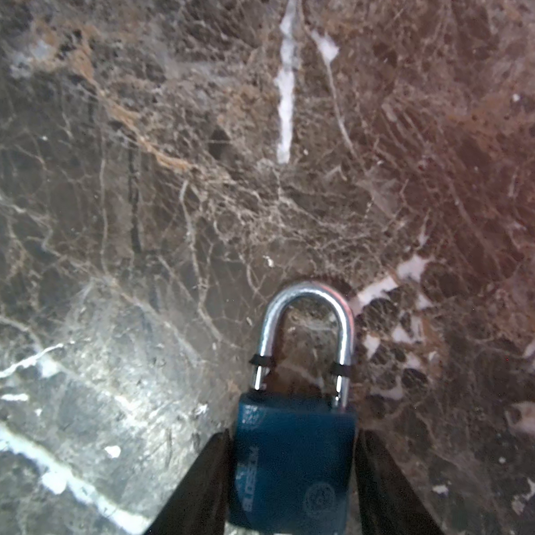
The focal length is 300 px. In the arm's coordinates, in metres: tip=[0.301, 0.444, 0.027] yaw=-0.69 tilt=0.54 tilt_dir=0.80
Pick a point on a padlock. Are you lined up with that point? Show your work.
Padlock: at (294, 467)
Going straight down, the gripper lands at: (288, 448)
Error right in the image ≈ 0.002 m
Error up in the image ≈ -0.002 m
Image right, in the arm's axes = (cos(yaw), sin(yaw)) = (cos(-0.69), sin(-0.69)) = (0.771, -0.637)
Image up, in the arm's axes = (-sin(yaw), cos(yaw)) = (0.637, 0.771)
Move = error right × image right + error up × image up = 0.002 × (0.771, -0.637) + (-0.002) × (0.637, 0.771) = (0.000, -0.003) m
New position = tip + move = (0.301, 0.444) + (0.000, -0.003) = (0.301, 0.441) m
Distance to move = √(0.000² + (-0.003)²) = 0.003 m
Lined up (within 0.02 m)? 0.003 < 0.02, so yes
